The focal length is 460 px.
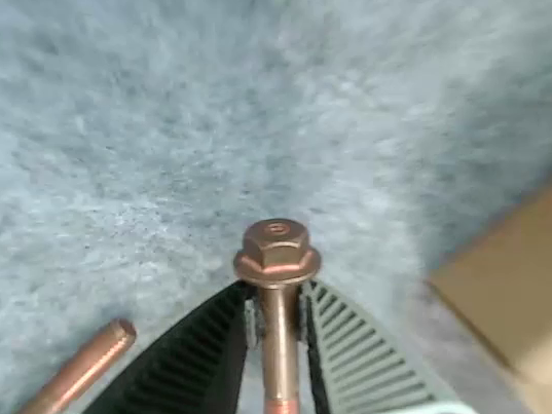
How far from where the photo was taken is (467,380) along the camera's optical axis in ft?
0.540

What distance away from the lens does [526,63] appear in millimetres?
137

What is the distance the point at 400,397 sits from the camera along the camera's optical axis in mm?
81

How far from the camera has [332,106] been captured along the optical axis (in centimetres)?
13.2

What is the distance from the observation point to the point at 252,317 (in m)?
0.117

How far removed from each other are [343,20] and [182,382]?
99 millimetres

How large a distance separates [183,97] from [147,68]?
0.037ft

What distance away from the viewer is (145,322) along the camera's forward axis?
0.467 ft

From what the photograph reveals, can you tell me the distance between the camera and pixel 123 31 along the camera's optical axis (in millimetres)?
120

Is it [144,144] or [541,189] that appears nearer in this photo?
[144,144]

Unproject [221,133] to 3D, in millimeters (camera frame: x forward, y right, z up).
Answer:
(130, -15, 21)

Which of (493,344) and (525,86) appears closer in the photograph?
(493,344)

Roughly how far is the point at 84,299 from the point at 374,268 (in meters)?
0.089

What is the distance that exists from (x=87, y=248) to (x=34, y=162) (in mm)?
27

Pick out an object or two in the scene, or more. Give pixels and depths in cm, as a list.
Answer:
- box wall (538,281): 12.3 cm
- loose bolt (66,384): 14.1 cm
- copper bolt (276,271): 11.2 cm

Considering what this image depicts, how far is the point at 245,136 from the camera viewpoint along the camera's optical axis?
0.431 ft

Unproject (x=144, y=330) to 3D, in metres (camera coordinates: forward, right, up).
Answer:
(0.143, -0.040, -0.038)

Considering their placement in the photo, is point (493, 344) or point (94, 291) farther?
point (94, 291)
